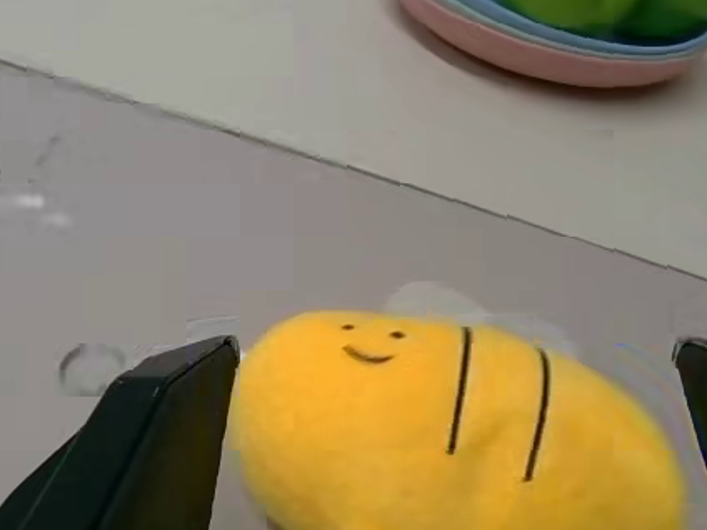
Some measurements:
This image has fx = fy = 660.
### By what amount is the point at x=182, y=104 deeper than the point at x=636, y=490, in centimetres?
Approximately 15.9 cm

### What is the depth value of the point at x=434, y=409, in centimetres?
Approximately 13.8 cm

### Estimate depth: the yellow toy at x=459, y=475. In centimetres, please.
Approximately 13.1 cm

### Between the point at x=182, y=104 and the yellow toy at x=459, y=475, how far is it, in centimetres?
Approximately 21.4 cm

